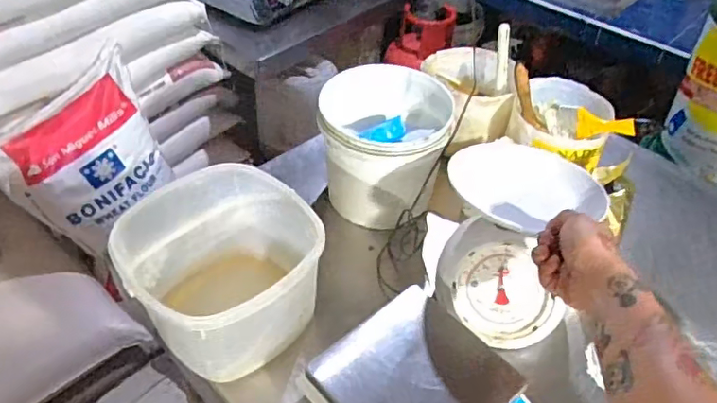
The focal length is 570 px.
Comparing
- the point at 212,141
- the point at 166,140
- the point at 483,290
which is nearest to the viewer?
the point at 483,290

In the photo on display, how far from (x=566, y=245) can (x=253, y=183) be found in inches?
15.39

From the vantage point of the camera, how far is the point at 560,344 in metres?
0.760

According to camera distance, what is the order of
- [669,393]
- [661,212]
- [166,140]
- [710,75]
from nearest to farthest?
[669,393]
[661,212]
[710,75]
[166,140]

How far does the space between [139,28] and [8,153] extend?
446 mm

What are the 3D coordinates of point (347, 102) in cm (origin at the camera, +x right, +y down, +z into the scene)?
(-1.6, -15.0, 85.9)

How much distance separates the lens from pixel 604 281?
50.6cm

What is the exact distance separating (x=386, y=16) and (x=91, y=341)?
1.434 m

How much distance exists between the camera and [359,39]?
2.049 metres

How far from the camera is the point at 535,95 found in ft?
3.272

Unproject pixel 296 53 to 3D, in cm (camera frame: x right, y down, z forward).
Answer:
(-20.4, -48.6, 186.4)

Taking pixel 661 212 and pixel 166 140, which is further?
pixel 166 140

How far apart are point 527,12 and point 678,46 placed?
20.32 inches

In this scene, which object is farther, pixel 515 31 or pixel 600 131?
pixel 515 31

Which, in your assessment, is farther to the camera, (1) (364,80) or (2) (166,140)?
(2) (166,140)

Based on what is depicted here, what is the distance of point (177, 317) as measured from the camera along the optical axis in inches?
23.08

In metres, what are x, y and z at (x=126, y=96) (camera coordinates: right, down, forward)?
(-0.608, -0.276, 1.485)

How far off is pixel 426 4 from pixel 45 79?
4.496 feet

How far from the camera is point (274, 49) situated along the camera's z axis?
1810 millimetres

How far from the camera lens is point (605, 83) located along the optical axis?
1.778 metres

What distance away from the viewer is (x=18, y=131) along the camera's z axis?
1.318 meters

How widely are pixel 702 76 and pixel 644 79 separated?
465mm

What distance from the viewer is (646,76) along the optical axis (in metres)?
1.644
